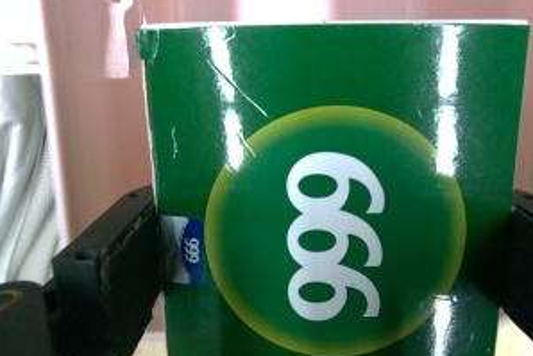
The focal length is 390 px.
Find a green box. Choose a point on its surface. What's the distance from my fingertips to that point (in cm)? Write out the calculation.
Where the fingertips would meet: pixel (319, 201), depth ≈ 11.2 cm
Green box: pixel (335, 127), depth ≈ 7.3 cm
Forward = object depth − fingertip depth = 7.3 − 11.2 = -3.9 cm
Right of the fingertips ≈ 0.0 cm
Down from the fingertips ≈ -1.6 cm
Distance = √(forward² + right² + down²) = √((-3.9)² + 0.0² + (-1.6)²) = 4.2 cm
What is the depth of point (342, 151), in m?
0.074
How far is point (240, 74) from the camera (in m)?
0.072
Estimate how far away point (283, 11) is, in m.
0.227
